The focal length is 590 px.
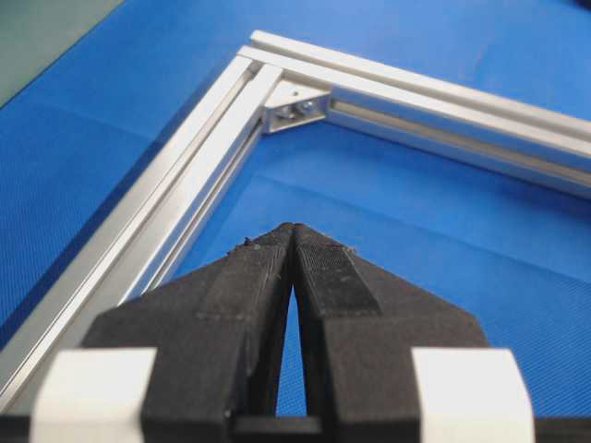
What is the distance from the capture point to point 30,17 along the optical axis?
1.236ft

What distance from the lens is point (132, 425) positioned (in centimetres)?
6.3

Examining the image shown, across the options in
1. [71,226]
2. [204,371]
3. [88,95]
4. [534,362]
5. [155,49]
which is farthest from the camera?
[155,49]

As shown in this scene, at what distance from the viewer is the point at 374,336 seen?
7.4cm

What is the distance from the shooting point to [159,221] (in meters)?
0.248

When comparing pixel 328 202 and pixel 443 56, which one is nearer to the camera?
pixel 328 202

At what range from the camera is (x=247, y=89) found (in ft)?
1.021

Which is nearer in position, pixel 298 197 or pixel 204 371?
pixel 204 371

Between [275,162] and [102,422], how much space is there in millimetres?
255

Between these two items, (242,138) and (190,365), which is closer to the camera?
(190,365)

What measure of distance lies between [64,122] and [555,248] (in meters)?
0.265

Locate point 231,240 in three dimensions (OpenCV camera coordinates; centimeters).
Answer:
(-2.5, 1.1, 27.7)

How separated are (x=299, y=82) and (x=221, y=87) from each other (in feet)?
0.148

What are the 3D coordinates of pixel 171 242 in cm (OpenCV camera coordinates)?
(-4.8, 1.0, 24.7)

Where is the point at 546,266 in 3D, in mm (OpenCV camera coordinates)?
(125, 23, 281)

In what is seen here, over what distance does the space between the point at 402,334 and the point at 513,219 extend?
24.8cm

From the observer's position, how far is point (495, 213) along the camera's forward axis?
30.1cm

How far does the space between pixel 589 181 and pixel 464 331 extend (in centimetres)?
27.2

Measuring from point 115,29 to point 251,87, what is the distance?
0.128 m

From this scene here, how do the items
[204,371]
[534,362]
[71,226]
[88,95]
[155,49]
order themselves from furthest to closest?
[155,49]
[88,95]
[71,226]
[534,362]
[204,371]

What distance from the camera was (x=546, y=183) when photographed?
12.33 inches

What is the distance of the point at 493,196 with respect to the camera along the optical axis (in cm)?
30.9

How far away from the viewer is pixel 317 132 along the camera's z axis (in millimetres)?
331
